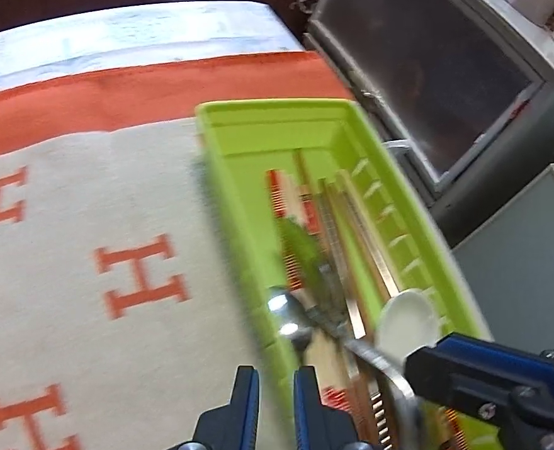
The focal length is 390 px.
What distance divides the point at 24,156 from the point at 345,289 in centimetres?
22.9

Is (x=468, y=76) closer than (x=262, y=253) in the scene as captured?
No

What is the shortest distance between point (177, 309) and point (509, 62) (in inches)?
22.15

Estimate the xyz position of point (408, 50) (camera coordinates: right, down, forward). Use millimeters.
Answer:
(241, -330, 642)

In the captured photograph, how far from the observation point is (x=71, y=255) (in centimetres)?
19.7

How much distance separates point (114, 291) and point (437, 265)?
0.182 metres

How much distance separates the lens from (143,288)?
0.654ft

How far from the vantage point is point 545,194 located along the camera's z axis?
472 millimetres

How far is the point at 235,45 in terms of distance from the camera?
35.4 centimetres

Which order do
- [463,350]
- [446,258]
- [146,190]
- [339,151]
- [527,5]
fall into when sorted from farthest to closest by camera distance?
[527,5] > [339,151] > [446,258] > [146,190] > [463,350]

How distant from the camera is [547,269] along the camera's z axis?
476mm

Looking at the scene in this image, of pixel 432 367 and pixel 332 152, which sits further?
pixel 332 152

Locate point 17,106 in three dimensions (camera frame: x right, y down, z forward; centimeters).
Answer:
(-19.9, -9.8, 24.2)

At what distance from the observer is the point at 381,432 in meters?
0.182

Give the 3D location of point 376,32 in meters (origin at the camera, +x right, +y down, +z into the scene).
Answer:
(0.197, -0.395, 0.700)

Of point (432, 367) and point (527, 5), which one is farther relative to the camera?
point (527, 5)

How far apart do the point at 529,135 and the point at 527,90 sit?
69mm

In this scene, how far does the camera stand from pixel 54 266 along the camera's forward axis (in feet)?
0.625

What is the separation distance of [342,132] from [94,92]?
0.634 ft

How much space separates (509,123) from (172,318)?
542 mm

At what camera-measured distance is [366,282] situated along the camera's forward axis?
23.6cm

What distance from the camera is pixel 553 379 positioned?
95 mm

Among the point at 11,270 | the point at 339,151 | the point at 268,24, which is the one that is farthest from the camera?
the point at 268,24
